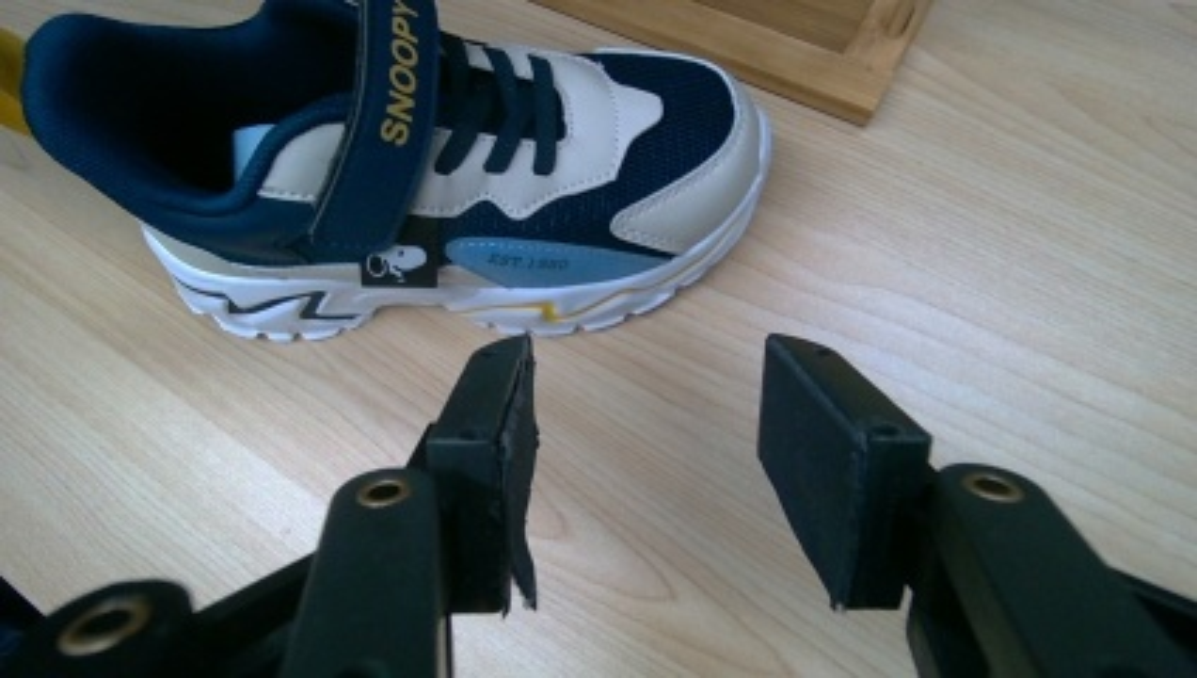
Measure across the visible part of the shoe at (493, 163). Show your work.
Real size ~ 19.2 cm
Edges: (82, 176), (765, 156)
Apparent size = sqrt((765 - 82)**2 + (176 - 156)**2) = 683 px
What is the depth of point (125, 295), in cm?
25.2
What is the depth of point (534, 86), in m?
0.186
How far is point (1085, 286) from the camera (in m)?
0.207
